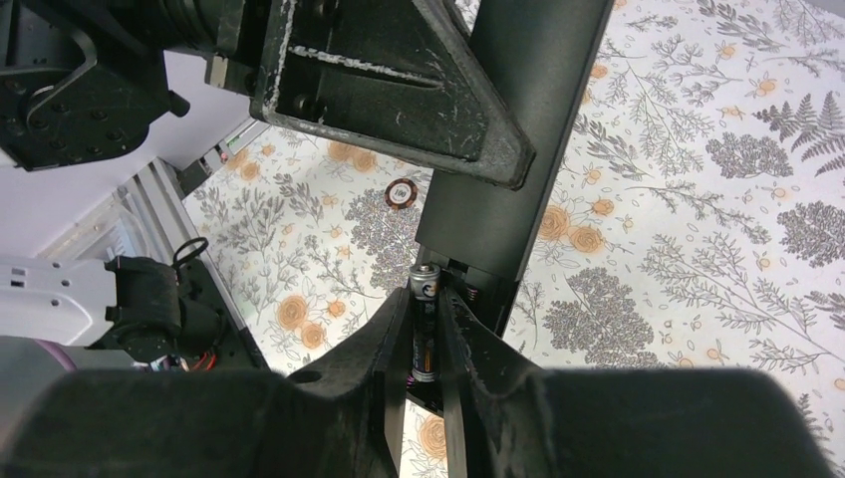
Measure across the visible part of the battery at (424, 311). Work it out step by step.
True span ≈ 3.9 cm
Opposite edges: (424, 264), (424, 381)
Apparent span = 381 - 264 = 117 px
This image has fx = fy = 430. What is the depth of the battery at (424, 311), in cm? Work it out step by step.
Distance = focal length · true span / apparent span = 430 · 3.9 / 117 = 14.3 cm
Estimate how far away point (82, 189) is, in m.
0.625
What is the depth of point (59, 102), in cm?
18.9
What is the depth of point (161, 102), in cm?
20.8
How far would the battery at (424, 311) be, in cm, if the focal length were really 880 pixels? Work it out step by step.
Distance = focal length · true span / apparent span = 880 · 3.9 / 117 = 29.3 cm
